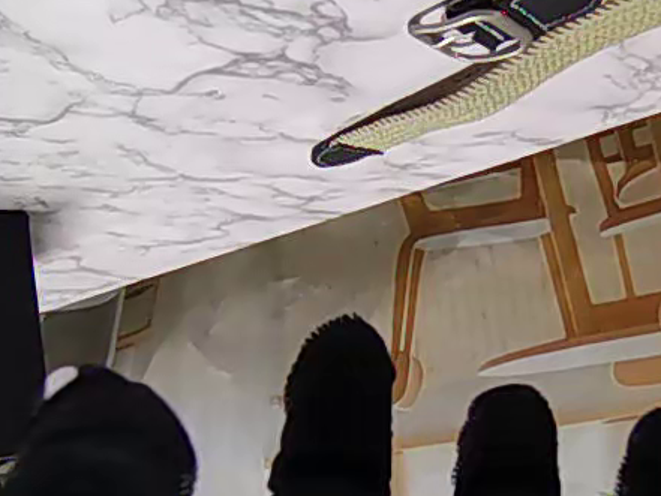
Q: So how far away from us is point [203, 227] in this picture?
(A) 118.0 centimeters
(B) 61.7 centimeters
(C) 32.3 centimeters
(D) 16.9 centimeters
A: B
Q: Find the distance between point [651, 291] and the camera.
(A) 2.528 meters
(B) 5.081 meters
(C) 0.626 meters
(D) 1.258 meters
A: C
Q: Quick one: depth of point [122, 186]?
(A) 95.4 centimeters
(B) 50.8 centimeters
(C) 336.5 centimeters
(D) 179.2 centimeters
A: B
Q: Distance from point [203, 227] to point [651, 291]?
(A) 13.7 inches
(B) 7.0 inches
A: A
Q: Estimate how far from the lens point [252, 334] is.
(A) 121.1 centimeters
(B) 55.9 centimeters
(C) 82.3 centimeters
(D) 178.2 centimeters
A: C
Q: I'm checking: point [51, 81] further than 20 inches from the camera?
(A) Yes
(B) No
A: B
